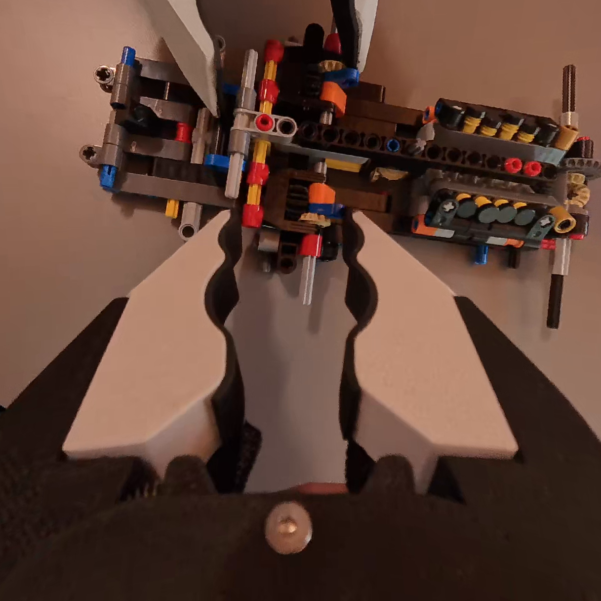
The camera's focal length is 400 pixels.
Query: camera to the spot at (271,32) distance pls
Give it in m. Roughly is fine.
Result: 0.17
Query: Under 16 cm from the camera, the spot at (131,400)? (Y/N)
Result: Y
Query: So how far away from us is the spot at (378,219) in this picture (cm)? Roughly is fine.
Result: 17
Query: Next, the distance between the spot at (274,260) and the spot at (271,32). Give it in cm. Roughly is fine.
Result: 11
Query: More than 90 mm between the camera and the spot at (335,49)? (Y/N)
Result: Y
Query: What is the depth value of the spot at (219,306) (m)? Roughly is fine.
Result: 0.10
